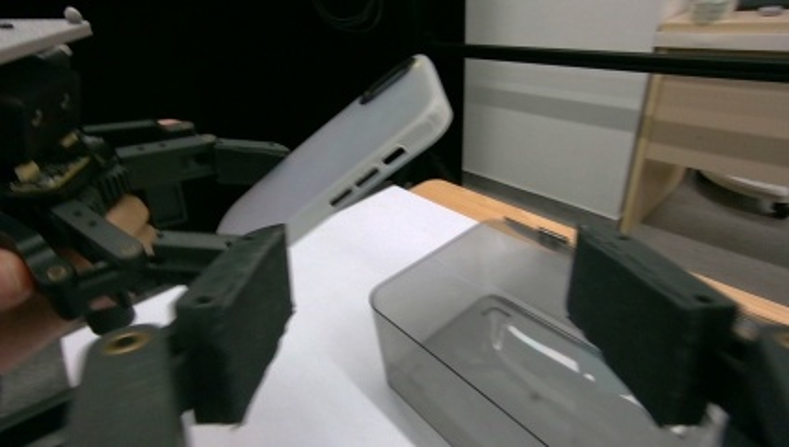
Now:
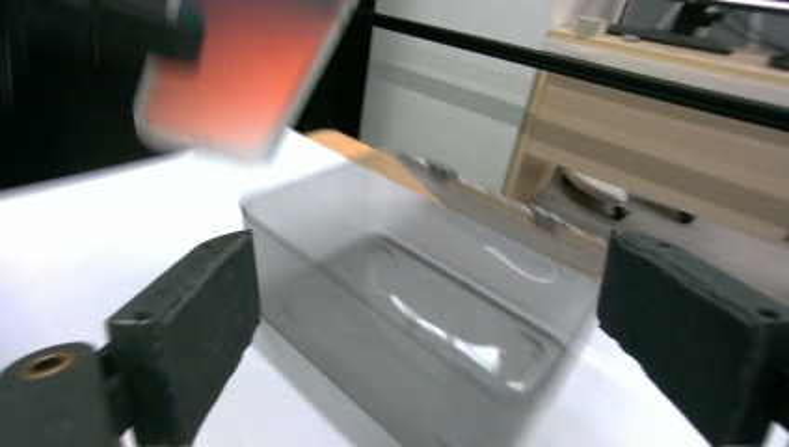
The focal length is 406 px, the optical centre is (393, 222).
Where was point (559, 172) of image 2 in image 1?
[691, 171]
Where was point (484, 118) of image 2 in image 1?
[593, 127]
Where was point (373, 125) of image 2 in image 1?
[475, 151]
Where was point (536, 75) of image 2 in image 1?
[650, 75]
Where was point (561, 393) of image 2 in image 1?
out of view
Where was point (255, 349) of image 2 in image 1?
[391, 419]
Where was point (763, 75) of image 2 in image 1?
out of view
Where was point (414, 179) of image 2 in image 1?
[522, 243]
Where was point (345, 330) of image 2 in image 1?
[470, 416]
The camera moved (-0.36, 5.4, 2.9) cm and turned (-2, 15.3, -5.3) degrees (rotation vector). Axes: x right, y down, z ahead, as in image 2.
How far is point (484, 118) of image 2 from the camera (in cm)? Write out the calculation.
Match in image 1: (593, 127)
Lens distortion: small
Without the rotation = (593, 127) rotated by (2, -15.3, 5.3) degrees = (480, 134)
Parallax in y = 134 - 118 = 16 px
Pixels from centre = 134 - 222 = -88 px
Depth = (focal length × move down - pixels from centre × move ahead) / parallax = (406 × 5.4 - (-88) × 2.9) / 16 = (2192.4 - (-255.2)) / 16 = 2447.6 / 16 = 153.0 cm
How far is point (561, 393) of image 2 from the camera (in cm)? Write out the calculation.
Match in image 1: out of view, so can't triangulate
Depth by eye ≈ 29.9 cm
